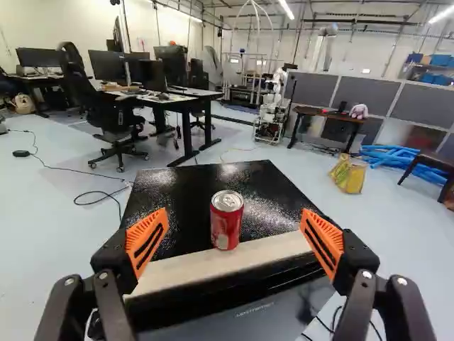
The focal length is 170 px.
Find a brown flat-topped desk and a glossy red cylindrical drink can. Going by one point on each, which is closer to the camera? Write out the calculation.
Brown flat-topped desk: at (327, 114), depth ~ 260.7 cm
Glossy red cylindrical drink can: at (227, 222), depth ~ 28.0 cm
Depths: 28.0 < 260.7
Closer to the camera: glossy red cylindrical drink can
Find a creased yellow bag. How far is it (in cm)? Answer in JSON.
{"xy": [349, 175], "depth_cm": 189.6}
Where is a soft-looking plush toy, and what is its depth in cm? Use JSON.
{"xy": [358, 111], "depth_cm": 244.4}
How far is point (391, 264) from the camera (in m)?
1.213
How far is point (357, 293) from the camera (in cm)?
9.4
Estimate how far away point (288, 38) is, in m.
5.948
